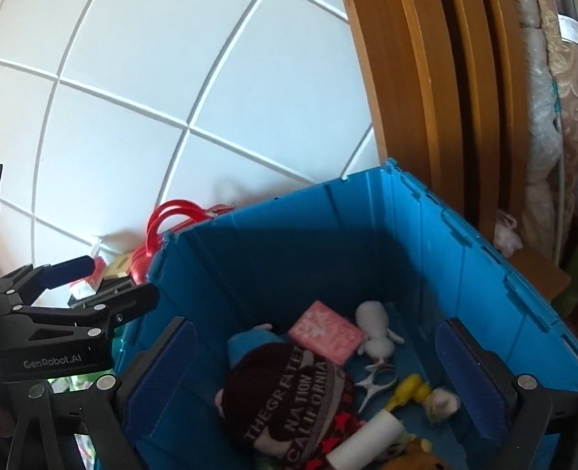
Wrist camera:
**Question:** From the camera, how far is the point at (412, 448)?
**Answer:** 29.5 cm

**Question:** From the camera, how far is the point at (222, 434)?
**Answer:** 33.8 cm

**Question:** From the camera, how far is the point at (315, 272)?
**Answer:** 53.1 cm

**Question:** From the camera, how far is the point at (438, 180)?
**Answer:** 65.9 cm

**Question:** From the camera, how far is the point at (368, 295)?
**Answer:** 55.8 cm

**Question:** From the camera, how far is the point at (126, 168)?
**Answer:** 66.2 cm

